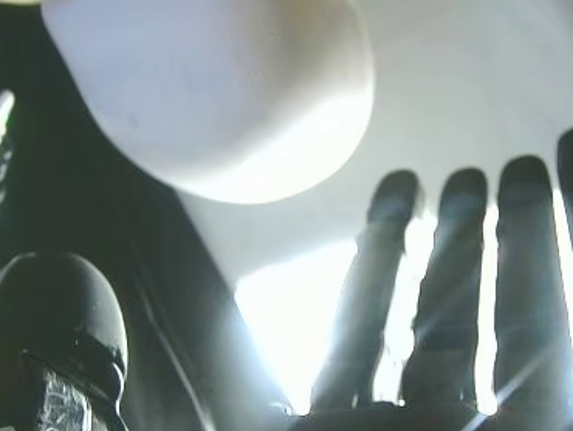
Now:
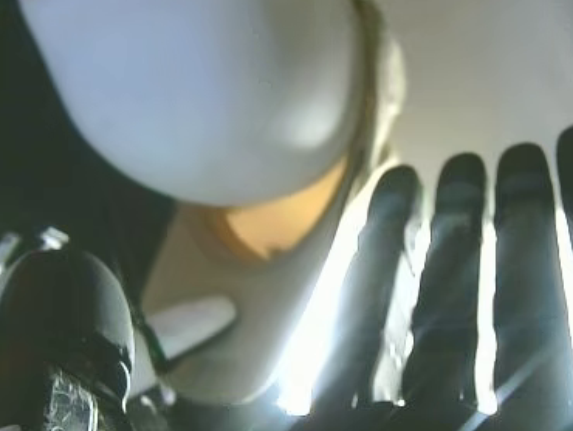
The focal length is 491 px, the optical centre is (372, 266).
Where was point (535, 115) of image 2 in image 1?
[534, 102]
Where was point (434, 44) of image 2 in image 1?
[428, 46]
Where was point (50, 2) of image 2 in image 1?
[69, 11]
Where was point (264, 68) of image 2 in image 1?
[271, 51]
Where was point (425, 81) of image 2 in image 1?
[423, 83]
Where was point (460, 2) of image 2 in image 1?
[448, 2]
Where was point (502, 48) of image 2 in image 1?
[494, 42]
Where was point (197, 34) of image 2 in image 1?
[207, 23]
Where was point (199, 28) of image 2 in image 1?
[208, 17]
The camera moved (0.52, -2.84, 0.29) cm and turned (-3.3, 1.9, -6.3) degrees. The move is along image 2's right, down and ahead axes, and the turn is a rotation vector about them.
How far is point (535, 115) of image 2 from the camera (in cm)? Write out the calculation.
In image 1: (534, 102)
Lens distortion: small
Corrected for the turn = (534, 102) rotated by (3.3, -1.9, 6.3) degrees = (538, 90)
Parallax in y = 90 - 115 = -25 px
Pixels from centre = 90 - 266 = -176 px
Depth = (focal length × move down - pixels from centre × move ahead) / parallax = (491 × (-2.84) - (-176) × 0.29) / (-25) = (-1394.44 - (-51.04)) / (-25) = -1343.4 / (-25) = 53.7 cm
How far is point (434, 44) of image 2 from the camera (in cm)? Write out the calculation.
In image 1: (428, 46)
Lens distortion: small
Corrected for the turn = (428, 46) rotated by (3.3, -1.9, 6.3) degrees = (439, 19)
Parallax in y = 19 - 44 = -25 px
Pixels from centre = 19 - 266 = -247 px
Depth = (focal length × move down - pixels from centre × move ahead) / parallax = (491 × (-2.84) - (-247) × 0.29) / (-25) = (-1394.44 - (-71.63)) / (-25) = -1322.81 / (-25) = 52.9 cm
